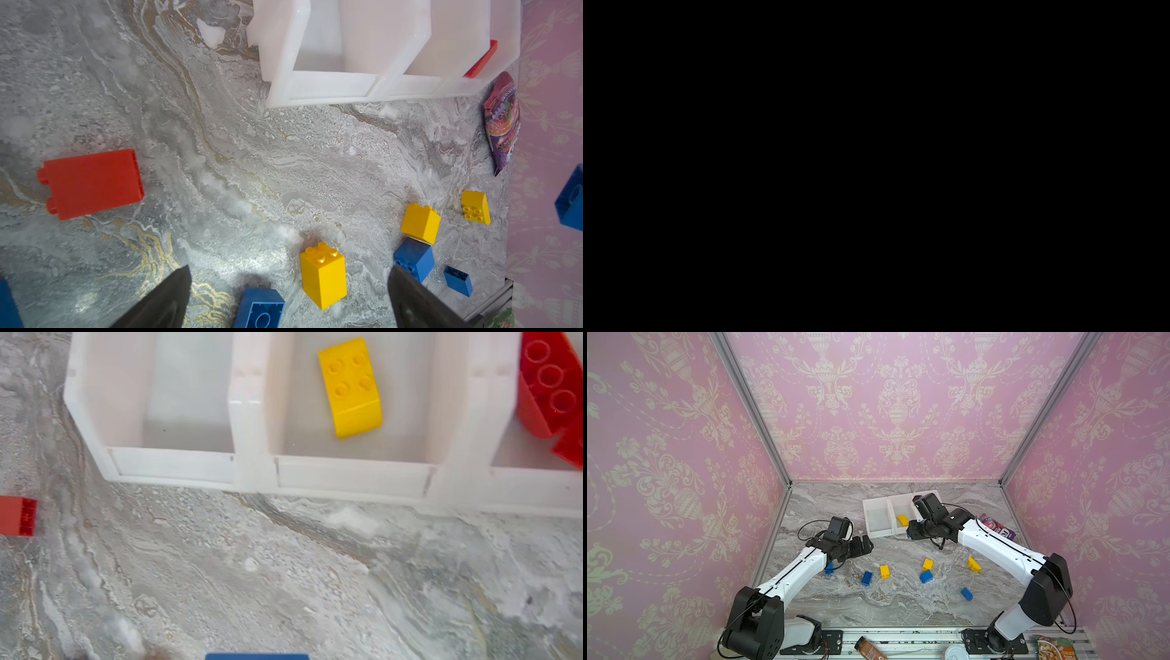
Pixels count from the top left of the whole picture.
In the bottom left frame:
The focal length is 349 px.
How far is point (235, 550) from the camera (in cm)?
27.1
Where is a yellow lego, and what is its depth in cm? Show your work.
Location: (351, 386)
Endpoints: (327, 393), (375, 383)
Apparent size = sqrt((375 - 327)^2 + (393 - 383)^2) = 49 px
Real size ≈ 3.2 cm
Distance from the camera = focal length * real size / apparent size = 349 * 3.2 / 49 = 22.8 cm
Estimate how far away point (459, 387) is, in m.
0.184
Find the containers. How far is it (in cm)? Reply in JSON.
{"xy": [171, 462], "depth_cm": 24.3}
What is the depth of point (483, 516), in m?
0.233
